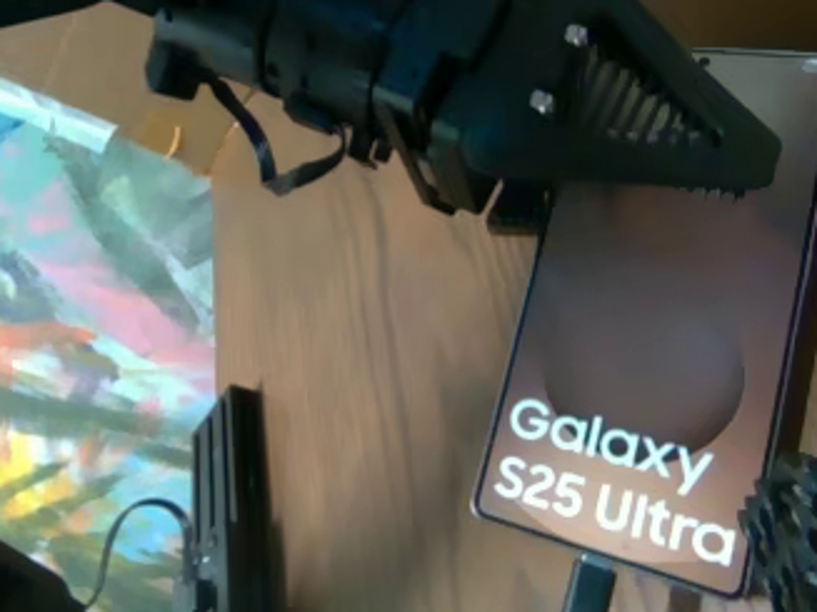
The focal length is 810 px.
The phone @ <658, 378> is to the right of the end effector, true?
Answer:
Yep.
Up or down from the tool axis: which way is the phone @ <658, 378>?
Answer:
Down.
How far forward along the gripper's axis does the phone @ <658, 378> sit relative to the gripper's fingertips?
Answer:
Approximately 12.7 cm.
